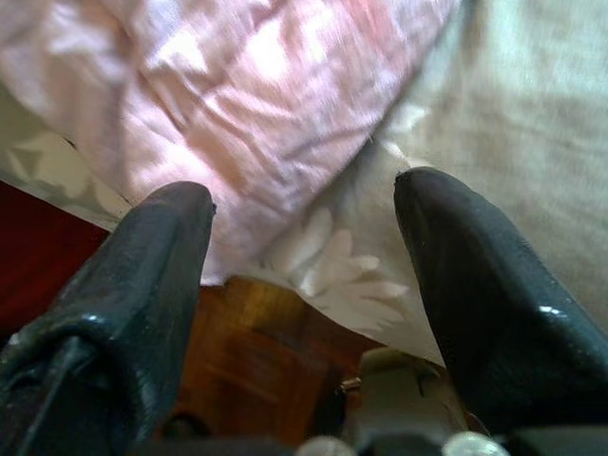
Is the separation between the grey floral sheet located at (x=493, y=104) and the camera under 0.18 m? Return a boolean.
true
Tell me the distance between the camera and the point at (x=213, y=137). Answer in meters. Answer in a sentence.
Seen from the camera, the point at (x=213, y=137) lies at a depth of 0.117 m.
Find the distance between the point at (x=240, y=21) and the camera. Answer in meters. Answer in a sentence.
The z-distance from the camera to the point at (x=240, y=21) is 0.107 m.
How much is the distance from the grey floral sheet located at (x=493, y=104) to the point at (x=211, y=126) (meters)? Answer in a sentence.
As the crow flies, the grey floral sheet located at (x=493, y=104) to the point at (x=211, y=126) is 0.085 m.
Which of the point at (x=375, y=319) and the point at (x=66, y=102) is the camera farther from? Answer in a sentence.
Comparing the point at (x=66, y=102) and the point at (x=375, y=319), the more distant object is the point at (x=375, y=319).
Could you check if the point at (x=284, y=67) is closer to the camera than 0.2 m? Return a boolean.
true
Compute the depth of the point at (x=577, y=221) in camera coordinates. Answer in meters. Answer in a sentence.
From the viewpoint of this photo, the point at (x=577, y=221) is 0.104 m away.
